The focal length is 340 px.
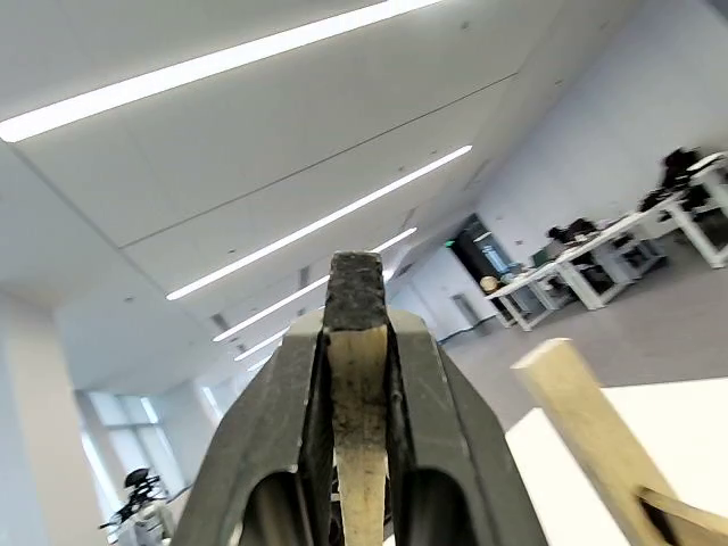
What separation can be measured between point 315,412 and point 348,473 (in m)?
0.04

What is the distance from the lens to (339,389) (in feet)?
0.26

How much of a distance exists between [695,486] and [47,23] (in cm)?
204.5

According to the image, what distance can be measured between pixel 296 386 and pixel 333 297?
0.03m

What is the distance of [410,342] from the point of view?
73 millimetres

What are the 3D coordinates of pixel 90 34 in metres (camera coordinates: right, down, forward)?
(-1.020, -0.992, 1.288)

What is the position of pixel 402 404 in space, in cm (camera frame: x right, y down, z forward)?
(0.8, 2.0, 6.4)

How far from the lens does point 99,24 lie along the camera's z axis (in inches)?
50.35

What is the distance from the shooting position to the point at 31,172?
5.315 feet

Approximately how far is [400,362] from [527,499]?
0.097 ft

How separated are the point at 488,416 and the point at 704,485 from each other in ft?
1.46

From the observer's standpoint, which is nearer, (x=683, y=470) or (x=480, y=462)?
(x=480, y=462)

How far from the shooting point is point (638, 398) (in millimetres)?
534

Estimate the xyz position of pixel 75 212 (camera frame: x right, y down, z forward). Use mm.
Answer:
(-1573, -465, 1916)

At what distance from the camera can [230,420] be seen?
0.202 ft

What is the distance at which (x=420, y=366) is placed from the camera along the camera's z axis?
0.07 meters

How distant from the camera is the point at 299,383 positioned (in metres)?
0.07

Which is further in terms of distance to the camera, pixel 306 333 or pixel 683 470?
pixel 683 470

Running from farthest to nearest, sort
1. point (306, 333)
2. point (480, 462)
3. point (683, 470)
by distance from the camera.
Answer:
point (683, 470), point (306, 333), point (480, 462)

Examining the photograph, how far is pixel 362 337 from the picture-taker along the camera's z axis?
74mm

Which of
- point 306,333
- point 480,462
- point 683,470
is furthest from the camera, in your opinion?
point 683,470
